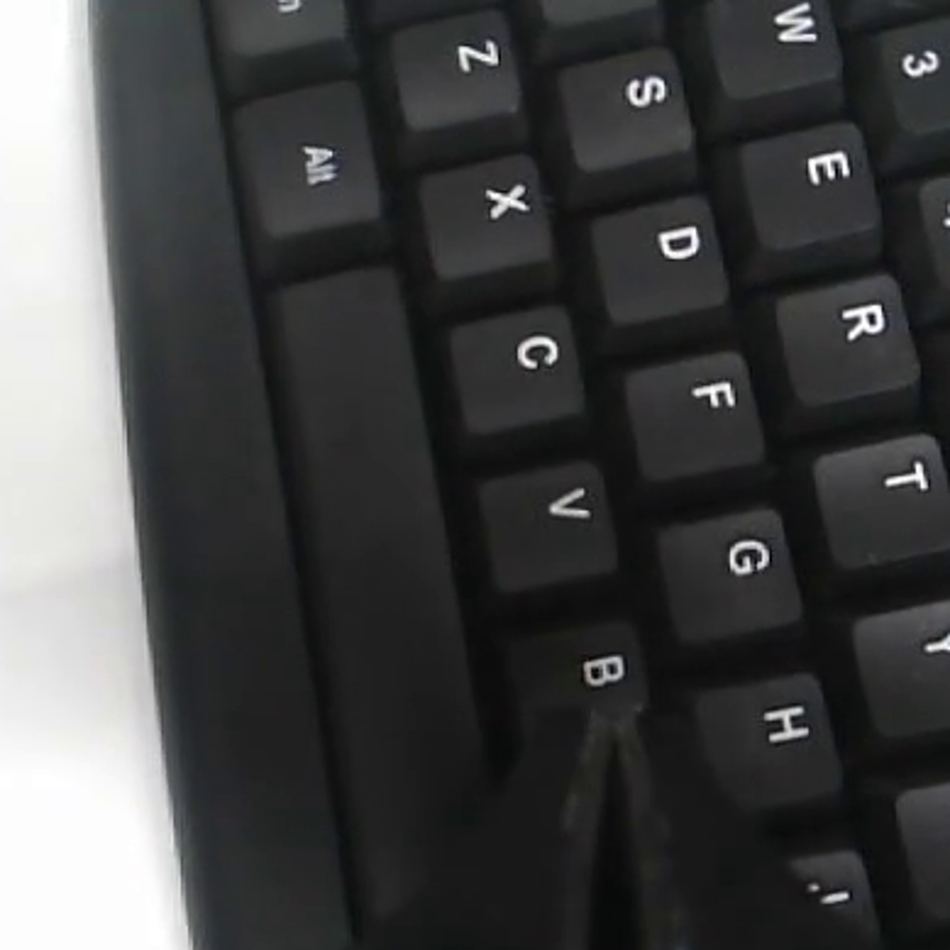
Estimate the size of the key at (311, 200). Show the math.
Real size ≈ 2.2 cm
Edges: (291, 94), (324, 267)
Size in the image = √((324 - 291)² + (267 - 94)²) = 176 px
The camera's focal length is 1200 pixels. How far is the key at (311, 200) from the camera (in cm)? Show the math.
Distance = focal length · real size / size in the image = 1200 · 2.2 / 176 = 15.0 cm
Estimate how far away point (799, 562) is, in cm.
13.7
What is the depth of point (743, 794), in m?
0.130
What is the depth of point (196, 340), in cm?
14.6
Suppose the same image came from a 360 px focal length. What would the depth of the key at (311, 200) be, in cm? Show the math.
Distance = focal length · real size / size in the image = 360 · 2.2 / 176 = 4.5 cm
